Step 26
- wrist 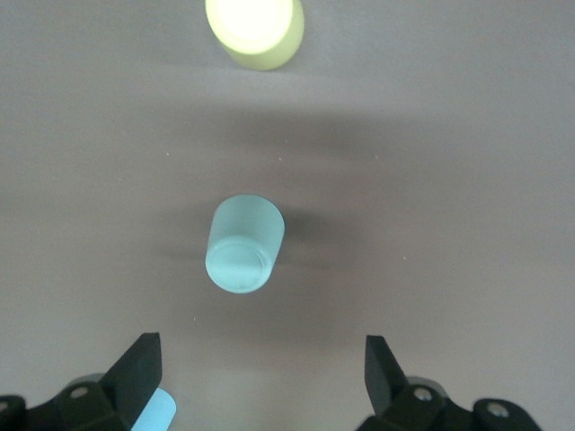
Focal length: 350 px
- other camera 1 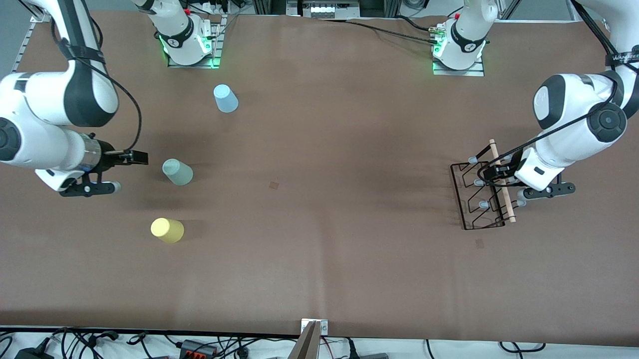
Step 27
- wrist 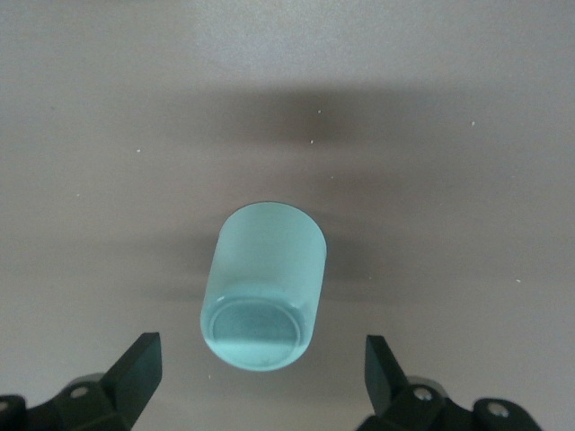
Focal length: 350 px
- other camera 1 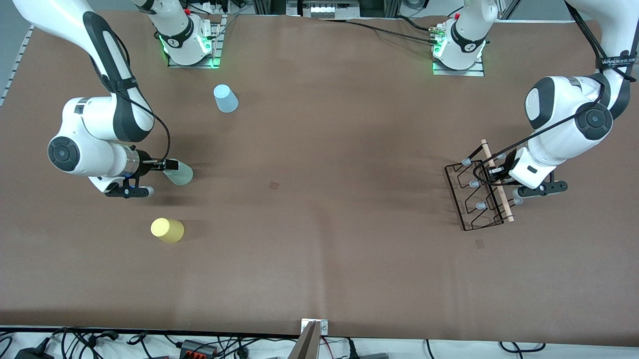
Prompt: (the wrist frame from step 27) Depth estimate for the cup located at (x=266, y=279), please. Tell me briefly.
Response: It's roughly 16.8 centimetres from the lens.

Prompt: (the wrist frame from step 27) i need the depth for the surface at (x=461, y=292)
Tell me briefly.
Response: Somewhere near 24.6 centimetres.

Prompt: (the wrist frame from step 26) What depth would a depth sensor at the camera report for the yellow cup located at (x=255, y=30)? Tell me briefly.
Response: I'd estimate 22.6 centimetres.

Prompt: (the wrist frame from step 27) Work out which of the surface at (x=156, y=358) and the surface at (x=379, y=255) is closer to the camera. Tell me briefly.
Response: I'd say the surface at (x=156, y=358).

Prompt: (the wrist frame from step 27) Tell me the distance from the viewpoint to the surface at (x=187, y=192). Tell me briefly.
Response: Somewhere near 23.1 centimetres.

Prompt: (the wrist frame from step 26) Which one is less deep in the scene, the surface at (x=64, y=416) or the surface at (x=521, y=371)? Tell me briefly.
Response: The surface at (x=64, y=416), by the look of it.

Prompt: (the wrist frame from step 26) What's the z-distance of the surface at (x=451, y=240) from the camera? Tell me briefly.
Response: It's roughly 37.0 centimetres from the lens.

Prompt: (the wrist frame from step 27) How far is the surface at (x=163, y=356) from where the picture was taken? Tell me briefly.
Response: Close to 29.4 centimetres.

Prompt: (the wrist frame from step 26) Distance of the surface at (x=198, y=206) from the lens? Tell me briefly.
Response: 36.2 centimetres or so.

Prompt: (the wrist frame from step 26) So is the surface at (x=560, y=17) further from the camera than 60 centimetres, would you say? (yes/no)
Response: No.

